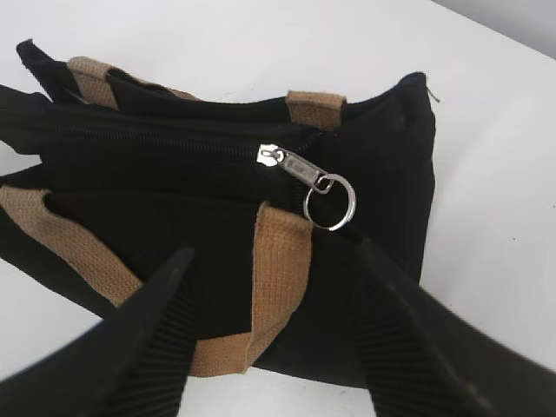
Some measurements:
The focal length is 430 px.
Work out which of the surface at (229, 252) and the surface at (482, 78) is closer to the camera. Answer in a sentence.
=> Of the surface at (229, 252) and the surface at (482, 78), nearest the camera position is the surface at (229, 252).
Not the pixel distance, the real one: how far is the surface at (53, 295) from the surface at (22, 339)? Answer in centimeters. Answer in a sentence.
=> The surface at (53, 295) and the surface at (22, 339) sit about 4.1cm from each other.
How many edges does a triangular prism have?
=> Nine
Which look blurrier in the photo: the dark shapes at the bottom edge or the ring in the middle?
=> The dark shapes at the bottom
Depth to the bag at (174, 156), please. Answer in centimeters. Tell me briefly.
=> The camera depth at the bag at (174, 156) is 17.0cm.
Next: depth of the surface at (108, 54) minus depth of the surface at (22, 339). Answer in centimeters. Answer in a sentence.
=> With the surface at (22, 339) set to zero depth, the surface at (108, 54) sits at 10.3cm.
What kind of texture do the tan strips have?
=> A woven texture
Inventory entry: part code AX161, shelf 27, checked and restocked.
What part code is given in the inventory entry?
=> AX161
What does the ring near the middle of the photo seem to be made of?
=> Metal
